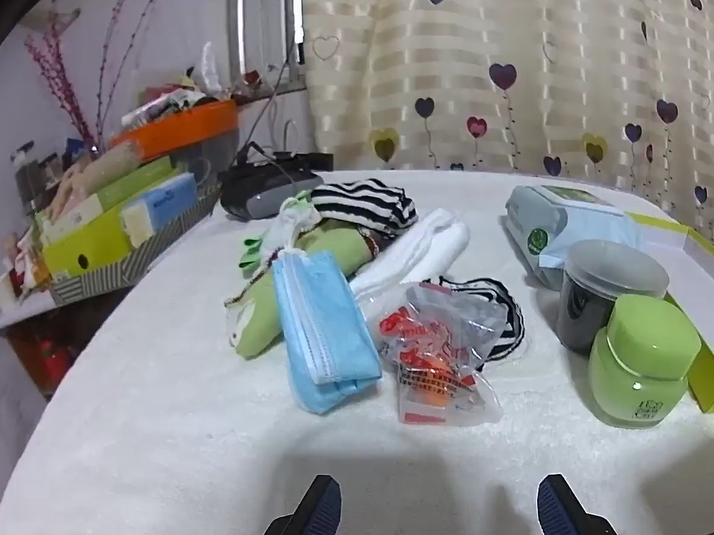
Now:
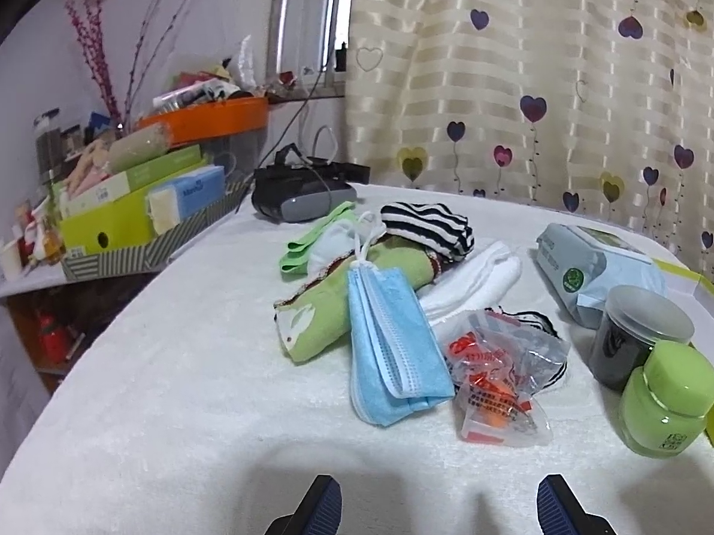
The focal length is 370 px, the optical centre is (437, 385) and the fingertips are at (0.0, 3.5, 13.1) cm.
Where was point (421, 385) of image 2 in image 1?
[338, 368]
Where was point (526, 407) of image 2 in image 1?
[468, 382]
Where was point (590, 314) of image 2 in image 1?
[557, 275]
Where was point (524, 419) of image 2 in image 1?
[467, 395]
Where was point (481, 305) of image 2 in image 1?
[420, 278]
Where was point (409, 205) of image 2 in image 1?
[340, 185]
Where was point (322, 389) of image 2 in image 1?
[270, 382]
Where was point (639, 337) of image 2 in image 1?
[601, 293]
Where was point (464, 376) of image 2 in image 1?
[398, 354]
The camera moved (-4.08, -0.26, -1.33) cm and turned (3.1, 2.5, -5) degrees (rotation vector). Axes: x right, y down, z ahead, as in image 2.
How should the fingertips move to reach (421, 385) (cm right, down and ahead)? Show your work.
Same point in image 1: (338, 368)
Lens distortion: small
Corrected for the turn = (338, 368) rotated by (-3.1, -2.5, 5) degrees = (322, 379)
Shift in x = 322 - 421 = -99 px
Pixels from centre = 322 - 437 = -115 px
Depth = (focal length × move right - pixels from centre × move ahead) / shift = (370 × (-4.08) - (-115) × (-1.33)) / (-99) = (-1509.6 - 152.95) / (-99) = -1662.55 / (-99) = 16.8 cm
Right of the camera = (x - centre x) × depth / focal length = (421 - 437) × 16.8 / 370 = -0.7 cm
Down from the camera = (y - centre y) × depth / focal length = (385 - 385) × 16.8 / 370 = 0.0 cm
From the fingertips = (right, down, depth) - fingertips = (-0.7, 0.0, 16.8) - (0.0, 3.5, 13.1) = (-0.7, -3.5, 3.7) cm
Between the fingers? no
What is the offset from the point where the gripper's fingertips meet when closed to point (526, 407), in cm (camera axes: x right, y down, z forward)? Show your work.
Same point in image 1: (468, 382)
Lens distortion: small
Corrected for the turn = (468, 382) rotated by (-3.1, -2.5, 5) degrees = (451, 404)
Shift in x = 451 - 526 = -75 px
Pixels from centre = 451 - 437 = 14 px
Depth = (focal length × move right - pixels from centre × move ahead) / shift = (370 × (-4.08) - 14 × (-1.33)) / (-75) = (-1509.6 - (-18.62)) / (-75) = -1490.98 / (-75) = 19.9 cm
Right of the camera = (x - centre x) × depth / focal length = (526 - 437) × 19.9 / 370 = 4.8 cm
Down from the camera = (y - centre y) × depth / focal length = (407 - 385) × 19.9 / 370 = 1.2 cm
From the fingertips = (right, down, depth) - fingertips = (4.8, 1.2, 19.9) - (0.0, 3.5, 13.1) = (4.8, -2.3, 6.8) cm
Between the fingers? no
